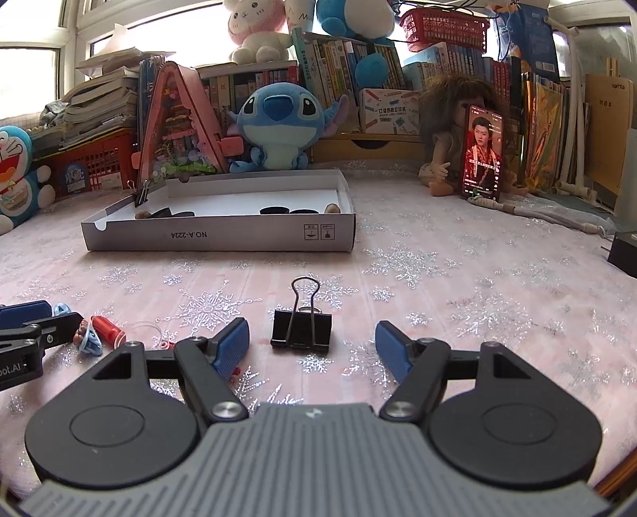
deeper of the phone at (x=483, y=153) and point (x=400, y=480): The phone at (x=483, y=153).
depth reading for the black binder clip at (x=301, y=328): 162 mm.
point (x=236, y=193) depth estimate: 466 mm.
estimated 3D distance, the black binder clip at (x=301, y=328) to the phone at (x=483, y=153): 442 mm.
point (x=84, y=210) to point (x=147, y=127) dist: 202 mm.
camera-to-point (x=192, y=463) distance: 39 mm.
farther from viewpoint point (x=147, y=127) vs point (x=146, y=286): Point (x=147, y=127).
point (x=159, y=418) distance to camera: 49 mm.
